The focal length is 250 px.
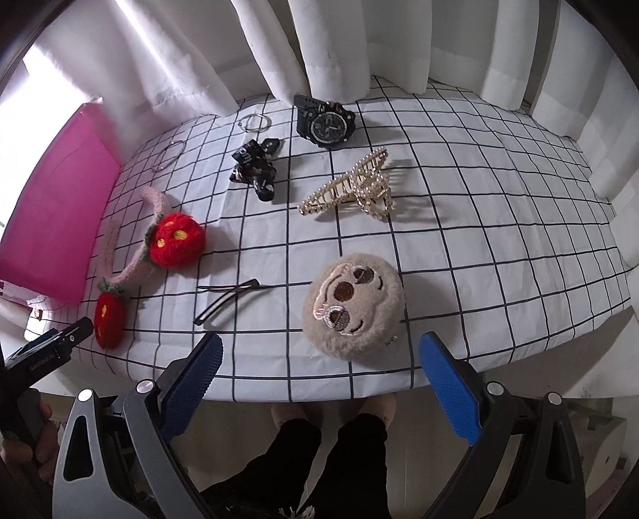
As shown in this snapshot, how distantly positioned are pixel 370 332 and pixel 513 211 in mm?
207

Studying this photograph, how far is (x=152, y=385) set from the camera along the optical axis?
64 mm

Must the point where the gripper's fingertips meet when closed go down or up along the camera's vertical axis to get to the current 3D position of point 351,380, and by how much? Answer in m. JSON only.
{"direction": "down", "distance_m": 0.045}

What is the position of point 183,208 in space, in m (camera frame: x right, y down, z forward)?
(-0.169, -0.078, 0.262)

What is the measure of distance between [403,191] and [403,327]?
13.0 cm

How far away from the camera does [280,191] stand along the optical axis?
245mm

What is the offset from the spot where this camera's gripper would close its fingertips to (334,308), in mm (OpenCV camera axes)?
(7, -13, 25)

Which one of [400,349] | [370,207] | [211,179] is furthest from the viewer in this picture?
[211,179]

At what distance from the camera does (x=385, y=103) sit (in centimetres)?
28.3

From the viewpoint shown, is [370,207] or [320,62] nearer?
[370,207]

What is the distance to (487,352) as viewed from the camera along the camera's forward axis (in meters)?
0.157

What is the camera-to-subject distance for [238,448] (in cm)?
77.6

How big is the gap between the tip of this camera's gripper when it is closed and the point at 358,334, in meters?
0.027

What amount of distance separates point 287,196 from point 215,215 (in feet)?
0.268

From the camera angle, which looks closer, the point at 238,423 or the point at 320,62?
the point at 320,62

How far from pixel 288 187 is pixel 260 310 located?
0.130m

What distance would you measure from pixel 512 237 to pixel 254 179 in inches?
10.42

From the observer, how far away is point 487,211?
0.202m

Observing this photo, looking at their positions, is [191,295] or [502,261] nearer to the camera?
[502,261]

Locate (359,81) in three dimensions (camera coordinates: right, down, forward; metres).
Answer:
(0.052, -0.259, 0.259)

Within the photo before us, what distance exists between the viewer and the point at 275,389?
173mm

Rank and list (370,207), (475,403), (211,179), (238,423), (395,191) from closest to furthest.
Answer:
(475,403), (370,207), (395,191), (211,179), (238,423)

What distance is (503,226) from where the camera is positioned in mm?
193

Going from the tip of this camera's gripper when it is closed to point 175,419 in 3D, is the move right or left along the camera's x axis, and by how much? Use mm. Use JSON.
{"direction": "left", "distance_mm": 52}

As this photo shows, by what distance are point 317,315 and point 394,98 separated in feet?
1.086

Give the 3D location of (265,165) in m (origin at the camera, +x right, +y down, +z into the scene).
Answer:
(-0.059, -0.112, 0.239)

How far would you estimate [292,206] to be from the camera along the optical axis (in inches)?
9.24
